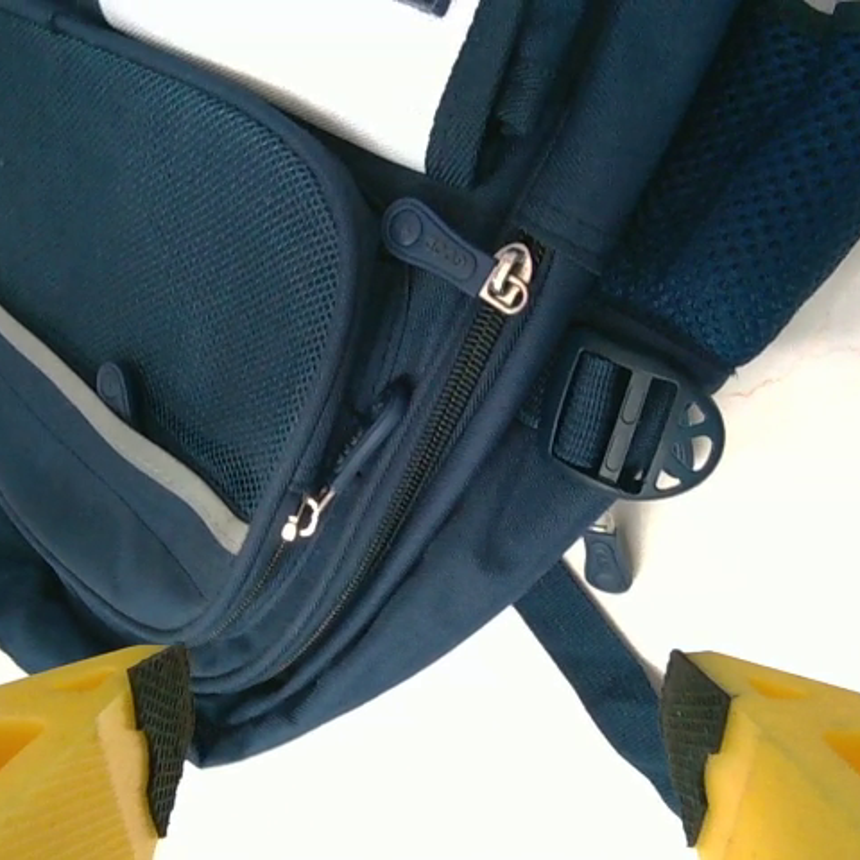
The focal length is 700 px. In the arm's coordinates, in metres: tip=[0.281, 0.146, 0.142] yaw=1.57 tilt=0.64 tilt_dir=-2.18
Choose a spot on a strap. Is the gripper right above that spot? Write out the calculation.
Strap: pixel (601, 672)
Where the gripper would land: (656, 506)
Gap right in the picture ≈ -0.014 m
Gap up in the picture ≈ -0.052 m
Picture right, in the arm's axes = (cos(yaw), sin(yaw)) = (cos(1.57), sin(1.57)) = (0.001, 1.000)
Picture up, in the arm's axes = (-sin(yaw), cos(yaw)) = (-1.000, 0.001)
Move = gap right × picture right + gap up × picture up = -0.014 × (0.001, 1.000) + (-0.052) × (-1.000, 0.001) = (0.052, -0.014) m
New position = tip + move = (0.281, 0.146) + (0.052, -0.014) = (0.333, 0.132) m
Length of the move = √(0.052² + (-0.014)²) = 0.054 m
Lined up (within 0.02 m)? 0.054 ≥ 0.02, so no
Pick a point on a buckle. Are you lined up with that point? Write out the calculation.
Buckle: pixel (636, 430)
Where the gripper would land: (656, 506)
Gap right in the picture ≈ 0.007 m (measured in the arm's xy plane; from this camera angle, the point appears left of the landing spot)
Gap up in the picture ≈ 0.028 m
Picture right, in the arm's axes = (cos(yaw), sin(yaw)) = (cos(1.57), sin(1.57)) = (0.001, 1.000)
Picture up, in the arm's axes = (-sin(yaw), cos(yaw)) = (-1.000, 0.001)
Move = gap right × picture right + gap up × picture up = 0.007 × (0.001, 1.000) + 0.028 × (-1.000, 0.001) = (-0.028, 0.007) m
New position = tip + move = (0.281, 0.146) + (-0.028, 0.007) = (0.253, 0.153) m
Length of the move = √((-0.028)² + 0.007²) = 0.029 m
Lined up (within 0.02 m)? 0.029 ≥ 0.02, so no
